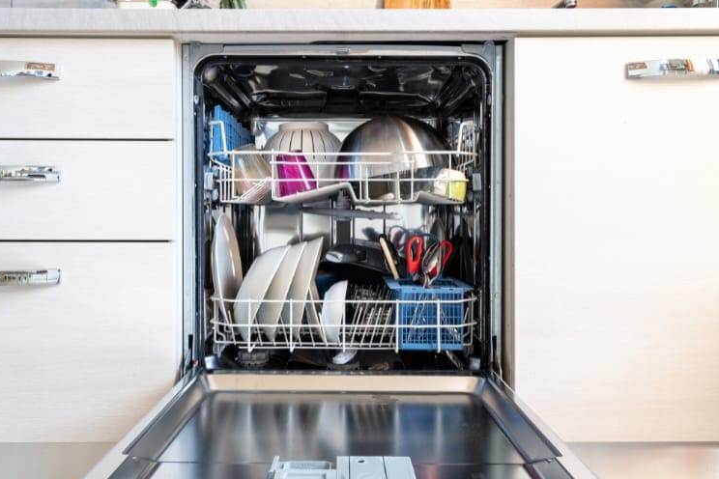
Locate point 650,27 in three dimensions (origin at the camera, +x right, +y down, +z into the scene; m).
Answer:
(0.45, -0.33, 0.99)

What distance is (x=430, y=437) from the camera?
0.85 metres

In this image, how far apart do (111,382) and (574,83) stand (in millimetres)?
867

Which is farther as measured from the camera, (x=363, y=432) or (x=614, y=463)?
(x=614, y=463)

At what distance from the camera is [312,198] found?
114cm

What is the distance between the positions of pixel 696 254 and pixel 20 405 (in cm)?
109

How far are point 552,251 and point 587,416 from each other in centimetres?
26

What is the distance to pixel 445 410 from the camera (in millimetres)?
948

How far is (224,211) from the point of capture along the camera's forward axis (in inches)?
49.2

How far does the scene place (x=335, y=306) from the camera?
110 cm

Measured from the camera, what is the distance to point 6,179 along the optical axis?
941 millimetres

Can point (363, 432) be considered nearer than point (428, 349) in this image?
Yes

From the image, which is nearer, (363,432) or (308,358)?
(363,432)

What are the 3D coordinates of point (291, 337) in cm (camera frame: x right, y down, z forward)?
(-11, 16, 104)

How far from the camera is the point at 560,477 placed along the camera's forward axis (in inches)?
27.3

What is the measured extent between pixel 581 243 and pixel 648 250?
11 centimetres

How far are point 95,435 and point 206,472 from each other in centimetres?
36

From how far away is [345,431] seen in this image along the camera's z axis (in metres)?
0.87

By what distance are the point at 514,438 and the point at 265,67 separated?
28.9 inches

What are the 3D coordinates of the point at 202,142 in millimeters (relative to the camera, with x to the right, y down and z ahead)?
(-263, -163, 1052)

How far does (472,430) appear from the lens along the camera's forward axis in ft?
2.88
